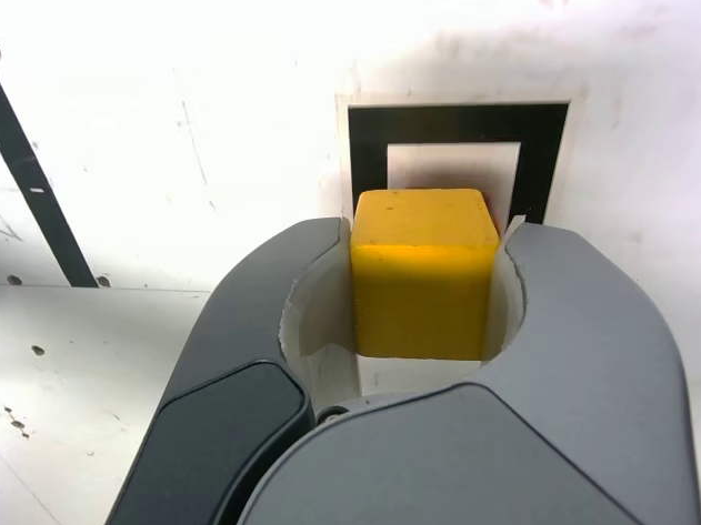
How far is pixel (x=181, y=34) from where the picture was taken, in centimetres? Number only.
19

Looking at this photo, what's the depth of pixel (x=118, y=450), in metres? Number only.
0.39

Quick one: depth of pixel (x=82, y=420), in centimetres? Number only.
37

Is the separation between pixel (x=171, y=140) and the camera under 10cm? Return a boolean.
false

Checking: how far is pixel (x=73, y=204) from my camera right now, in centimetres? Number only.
24

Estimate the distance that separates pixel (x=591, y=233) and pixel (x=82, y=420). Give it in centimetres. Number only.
41

